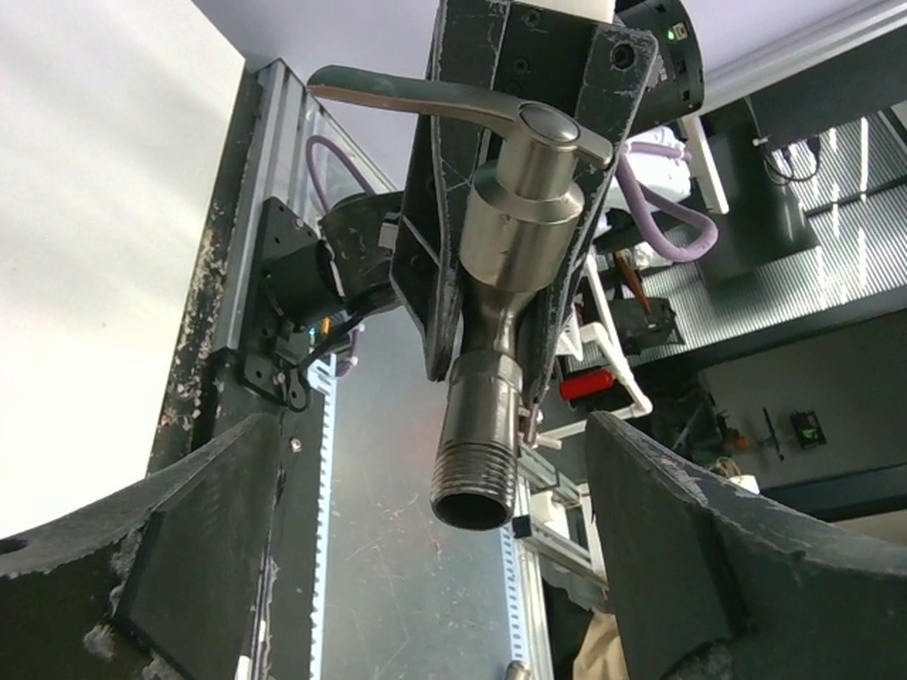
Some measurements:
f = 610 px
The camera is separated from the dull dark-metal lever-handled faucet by 15 centimeters.
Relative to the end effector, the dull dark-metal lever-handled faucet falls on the right.
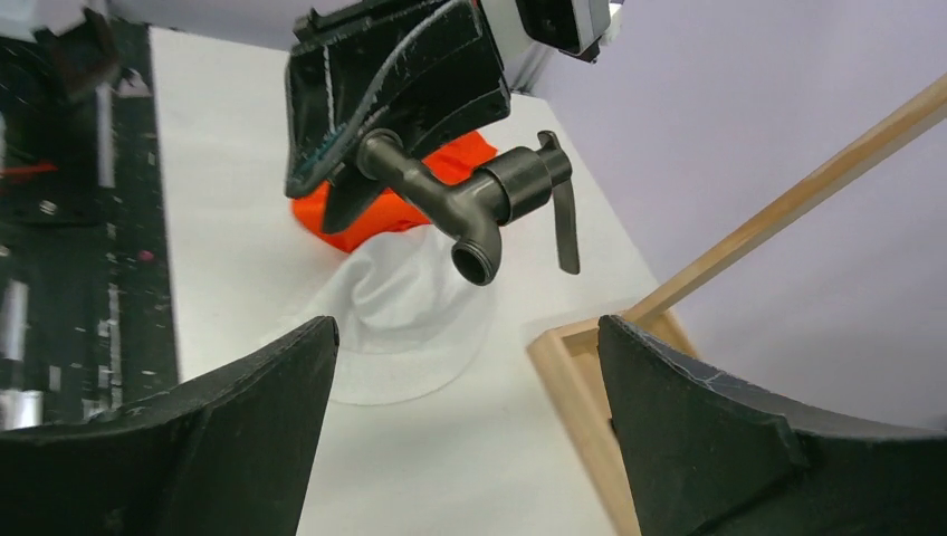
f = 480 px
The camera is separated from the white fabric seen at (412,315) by 48 centimeters.
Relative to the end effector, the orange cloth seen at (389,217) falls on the left.
